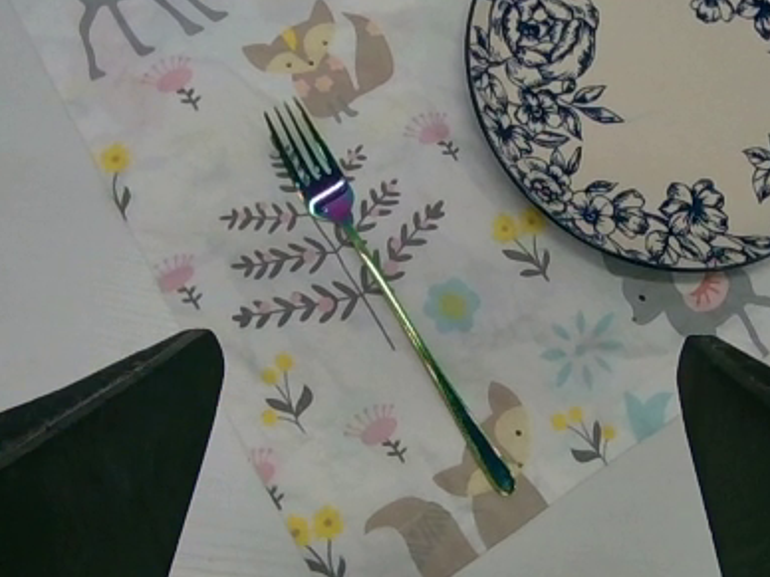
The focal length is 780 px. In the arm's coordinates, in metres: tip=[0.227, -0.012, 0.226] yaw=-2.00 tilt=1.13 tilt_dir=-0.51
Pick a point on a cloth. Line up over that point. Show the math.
Cloth: pixel (175, 28)
Where the gripper would land: (385, 409)
Gap right in the picture ≈ -0.109 m
Gap up in the picture ≈ 0.182 m
Picture right, in the arm's axes = (cos(yaw), sin(yaw)) = (cos(-2.00), sin(-2.00)) = (-0.416, -0.909)
Picture up, in the arm's axes = (-sin(yaw), cos(yaw)) = (0.909, -0.416)
Move = gap right · picture right + gap up · picture up = -0.109 · (-0.416, -0.909) + 0.182 · (0.909, -0.416) = (0.211, 0.023) m
Goal = tip + move = (0.227, -0.012) + (0.211, 0.023) = (0.438, 0.011) m
Length of the move = √(0.211² + 0.023²) = 0.212 m
Already lined up (within 0.02 m)? 0.212 ≥ 0.02, so no
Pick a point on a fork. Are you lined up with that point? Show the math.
Fork: pixel (312, 167)
Where the gripper would land: (385, 409)
Gap right in the picture ≈ -0.039 m
Gap up in the picture ≈ 0.114 m
Picture right, in the arm's axes = (cos(yaw), sin(yaw)) = (cos(-2.00), sin(-2.00)) = (-0.416, -0.909)
Picture up, in the arm's axes = (-sin(yaw), cos(yaw)) = (0.909, -0.416)
Move = gap right · picture right + gap up · picture up = -0.039 · (-0.416, -0.909) + 0.114 · (0.909, -0.416) = (0.120, -0.012) m
Goal = tip + move = (0.227, -0.012) + (0.120, -0.012) = (0.347, -0.024) m
Length of the move = √(0.120² + (-0.012)²) = 0.121 m
Lined up (within 0.02 m)? 0.121 ≥ 0.02, so no
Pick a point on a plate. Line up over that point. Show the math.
Plate: pixel (659, 58)
Where the gripper would land: (385, 409)
Gap right in the picture ≈ 0.140 m
Gap up in the picture ≈ 0.186 m
Picture right, in the arm's axes = (cos(yaw), sin(yaw)) = (cos(-2.00), sin(-2.00)) = (-0.416, -0.909)
Picture up, in the arm's axes = (-sin(yaw), cos(yaw)) = (0.909, -0.416)
Move = gap right · picture right + gap up · picture up = 0.140 · (-0.416, -0.909) + 0.186 · (0.909, -0.416) = (0.111, -0.205) m
Goal = tip + move = (0.227, -0.012) + (0.111, -0.205) = (0.338, -0.217) m
Length of the move = √(0.111² + (-0.205)²) = 0.233 m
Already lined up (within 0.02 m)? 0.233 ≥ 0.02, so no
